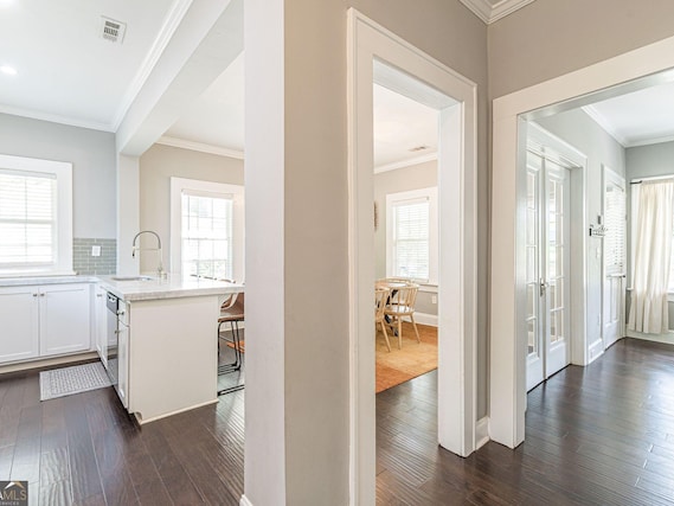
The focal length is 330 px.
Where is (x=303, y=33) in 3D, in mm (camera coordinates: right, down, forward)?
(-128, -842, 1285)

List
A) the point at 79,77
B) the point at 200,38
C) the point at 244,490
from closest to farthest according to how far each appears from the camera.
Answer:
the point at 244,490 → the point at 200,38 → the point at 79,77

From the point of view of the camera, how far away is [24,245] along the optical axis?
12.1ft

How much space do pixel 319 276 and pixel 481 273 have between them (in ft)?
4.32

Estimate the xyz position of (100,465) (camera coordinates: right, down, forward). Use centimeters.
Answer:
(-139, 124, 194)

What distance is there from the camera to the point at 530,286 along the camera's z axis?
2.98m

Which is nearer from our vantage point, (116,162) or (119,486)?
(119,486)

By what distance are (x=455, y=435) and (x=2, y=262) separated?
474cm

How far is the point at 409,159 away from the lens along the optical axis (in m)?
5.79

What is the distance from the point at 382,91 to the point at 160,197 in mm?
3263

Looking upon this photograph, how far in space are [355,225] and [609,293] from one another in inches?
183

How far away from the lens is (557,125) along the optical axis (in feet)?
10.2

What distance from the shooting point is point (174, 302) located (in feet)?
8.44

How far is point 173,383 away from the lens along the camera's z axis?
258 centimetres

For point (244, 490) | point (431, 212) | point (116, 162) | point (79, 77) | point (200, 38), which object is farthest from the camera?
point (431, 212)

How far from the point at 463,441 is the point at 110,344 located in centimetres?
293

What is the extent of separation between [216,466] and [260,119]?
194 cm

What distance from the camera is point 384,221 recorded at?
6347 millimetres

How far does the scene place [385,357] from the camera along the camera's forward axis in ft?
13.2

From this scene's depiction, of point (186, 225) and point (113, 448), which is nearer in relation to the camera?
point (113, 448)

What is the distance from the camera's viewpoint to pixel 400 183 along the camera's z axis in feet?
19.9

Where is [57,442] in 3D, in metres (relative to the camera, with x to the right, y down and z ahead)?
(-1.83, 1.24, 2.16)

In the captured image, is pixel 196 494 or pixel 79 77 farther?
pixel 79 77
